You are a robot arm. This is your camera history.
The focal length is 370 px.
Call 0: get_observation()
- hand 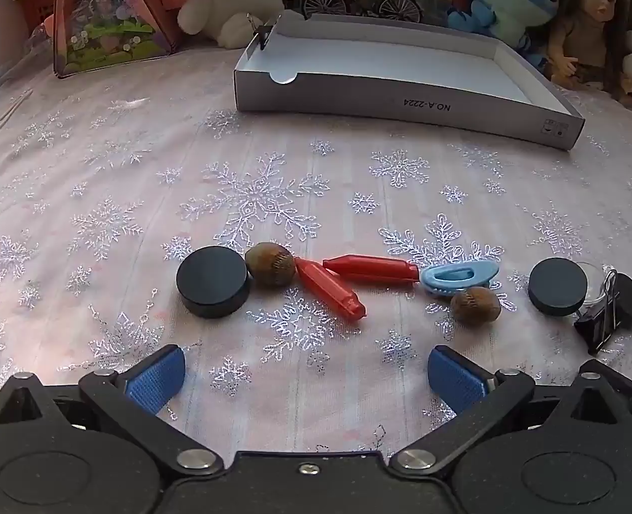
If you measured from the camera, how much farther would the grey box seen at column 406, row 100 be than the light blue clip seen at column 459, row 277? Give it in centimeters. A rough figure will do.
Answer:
around 9 centimetres
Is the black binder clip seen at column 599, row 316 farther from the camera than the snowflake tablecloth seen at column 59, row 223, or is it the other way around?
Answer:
the snowflake tablecloth
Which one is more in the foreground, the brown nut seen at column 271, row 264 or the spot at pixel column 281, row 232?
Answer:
the brown nut seen at column 271, row 264
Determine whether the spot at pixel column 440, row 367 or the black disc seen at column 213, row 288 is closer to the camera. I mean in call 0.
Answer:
the spot at pixel column 440, row 367
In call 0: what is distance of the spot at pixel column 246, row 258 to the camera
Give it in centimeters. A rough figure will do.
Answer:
around 17 centimetres
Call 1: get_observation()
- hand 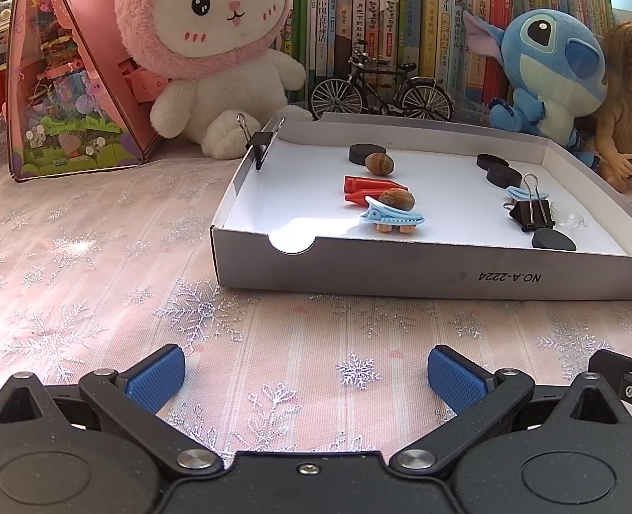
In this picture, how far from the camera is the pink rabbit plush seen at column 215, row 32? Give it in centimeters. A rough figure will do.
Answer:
around 26 centimetres
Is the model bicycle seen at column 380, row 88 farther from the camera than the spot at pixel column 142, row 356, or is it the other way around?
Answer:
the model bicycle seen at column 380, row 88
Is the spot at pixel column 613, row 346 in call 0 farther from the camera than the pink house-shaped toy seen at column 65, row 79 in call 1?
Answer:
no
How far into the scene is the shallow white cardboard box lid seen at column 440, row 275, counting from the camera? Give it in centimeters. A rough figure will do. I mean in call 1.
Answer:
around 17 centimetres
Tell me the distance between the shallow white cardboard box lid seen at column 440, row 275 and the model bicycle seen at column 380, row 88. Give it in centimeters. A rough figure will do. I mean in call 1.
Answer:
around 34 centimetres
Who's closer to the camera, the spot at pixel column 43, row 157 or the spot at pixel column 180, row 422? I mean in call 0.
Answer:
the spot at pixel column 180, row 422
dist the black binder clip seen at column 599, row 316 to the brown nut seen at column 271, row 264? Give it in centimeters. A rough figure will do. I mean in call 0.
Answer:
around 17 centimetres
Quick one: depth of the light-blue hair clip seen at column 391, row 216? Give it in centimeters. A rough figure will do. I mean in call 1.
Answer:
around 23 centimetres
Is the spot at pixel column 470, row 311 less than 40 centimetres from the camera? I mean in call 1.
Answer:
yes
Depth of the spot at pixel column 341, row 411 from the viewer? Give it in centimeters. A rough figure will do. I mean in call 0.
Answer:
around 14 centimetres
